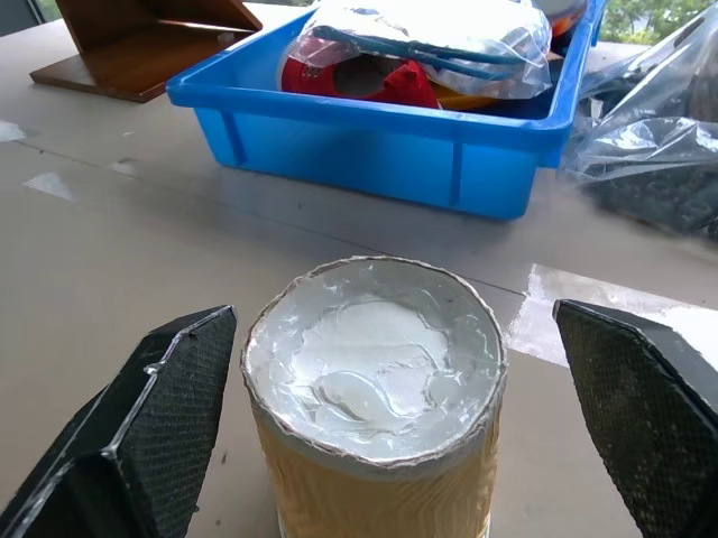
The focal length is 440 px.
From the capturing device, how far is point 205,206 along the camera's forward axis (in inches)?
10.99

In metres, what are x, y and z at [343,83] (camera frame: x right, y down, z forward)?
(-0.006, -0.123, 0.291)

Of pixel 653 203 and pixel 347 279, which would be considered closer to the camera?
pixel 347 279

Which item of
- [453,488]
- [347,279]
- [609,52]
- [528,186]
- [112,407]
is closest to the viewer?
[112,407]

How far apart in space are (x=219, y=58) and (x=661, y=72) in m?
0.288

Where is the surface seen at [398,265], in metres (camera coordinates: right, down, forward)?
(0.011, -0.001, 0.111)

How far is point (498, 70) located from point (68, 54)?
1.806ft

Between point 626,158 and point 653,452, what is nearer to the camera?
point 653,452

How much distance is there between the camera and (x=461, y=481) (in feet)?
0.283

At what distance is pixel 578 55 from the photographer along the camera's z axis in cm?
26.5

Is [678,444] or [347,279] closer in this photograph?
[678,444]

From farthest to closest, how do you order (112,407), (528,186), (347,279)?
(528,186), (347,279), (112,407)

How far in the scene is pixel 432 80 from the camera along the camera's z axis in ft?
0.912

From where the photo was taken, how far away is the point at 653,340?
71 mm

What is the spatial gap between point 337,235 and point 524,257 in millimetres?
100

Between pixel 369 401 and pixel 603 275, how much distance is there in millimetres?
170

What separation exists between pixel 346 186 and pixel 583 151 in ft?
0.458

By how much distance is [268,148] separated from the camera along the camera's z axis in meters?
0.286

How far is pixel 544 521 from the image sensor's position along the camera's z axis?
0.125m

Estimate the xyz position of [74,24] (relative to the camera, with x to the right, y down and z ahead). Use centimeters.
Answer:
(-32.1, -28.3, 50.5)

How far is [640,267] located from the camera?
21.2 centimetres

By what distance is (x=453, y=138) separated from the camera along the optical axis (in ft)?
0.720

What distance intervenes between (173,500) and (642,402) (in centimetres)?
7.5
